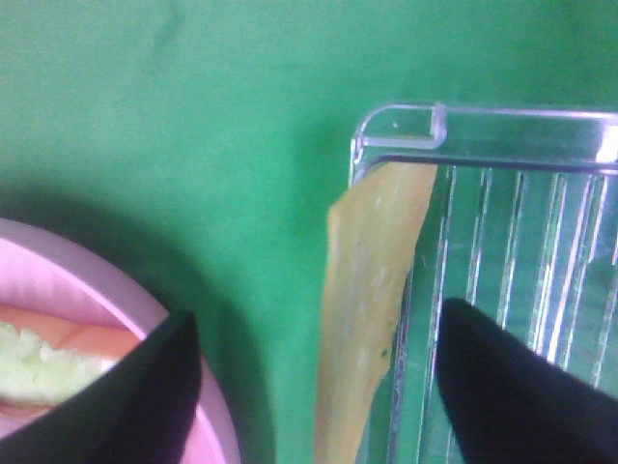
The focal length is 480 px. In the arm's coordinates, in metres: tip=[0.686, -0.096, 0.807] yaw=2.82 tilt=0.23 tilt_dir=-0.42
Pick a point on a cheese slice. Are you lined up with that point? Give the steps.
Cheese slice: pixel (393, 186)
Going straight down, the gripper lands at: (345, 244)
Offset right in the image ≈ 0.016 m
Offset up in the image ≈ 0.033 m
Image right, in the arm's axes = (cos(yaw), sin(yaw)) = (cos(2.82), sin(2.82)) = (-0.949, 0.316)
Image up, in the arm's axes = (-sin(yaw), cos(yaw)) = (-0.316, -0.949)
Move = offset right · image right + offset up · image up = 0.016 · (-0.949, 0.316) + 0.033 · (-0.316, -0.949) = (-0.026, -0.026) m
Goal = tip + move = (0.686, -0.096) + (-0.026, -0.026) = (0.660, -0.122) m
Length of the move = √((-0.026)² + (-0.026)²) = 0.037 m
Lined up (within 0.02 m)? 0.037 ≥ 0.02, so no
